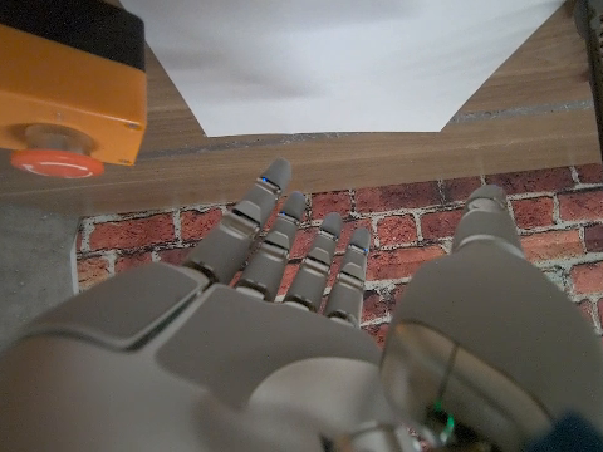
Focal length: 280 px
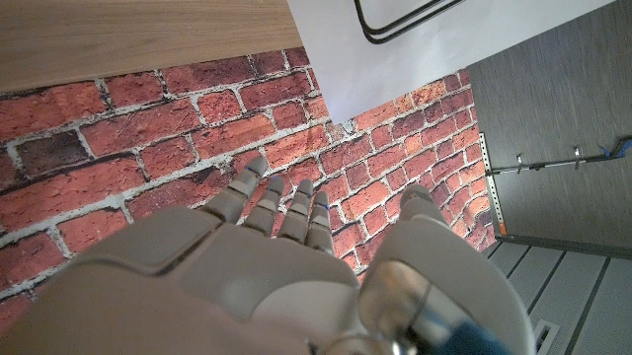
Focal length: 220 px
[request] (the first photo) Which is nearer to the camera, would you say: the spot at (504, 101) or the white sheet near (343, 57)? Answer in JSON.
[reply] {"answer": "white sheet near (343, 57)"}
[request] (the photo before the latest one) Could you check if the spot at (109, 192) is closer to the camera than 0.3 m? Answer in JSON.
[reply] {"answer": false}
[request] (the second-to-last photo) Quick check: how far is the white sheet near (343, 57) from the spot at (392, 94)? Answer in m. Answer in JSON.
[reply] {"answer_m": 0.076}
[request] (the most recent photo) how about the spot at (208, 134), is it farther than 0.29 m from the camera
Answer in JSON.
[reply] {"answer": true}
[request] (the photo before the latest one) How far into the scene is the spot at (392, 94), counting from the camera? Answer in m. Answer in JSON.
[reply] {"answer_m": 0.271}
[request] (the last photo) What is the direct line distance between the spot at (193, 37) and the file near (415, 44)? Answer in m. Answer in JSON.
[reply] {"answer_m": 0.400}
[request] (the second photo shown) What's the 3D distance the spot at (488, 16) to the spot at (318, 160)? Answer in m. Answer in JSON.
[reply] {"answer_m": 0.437}
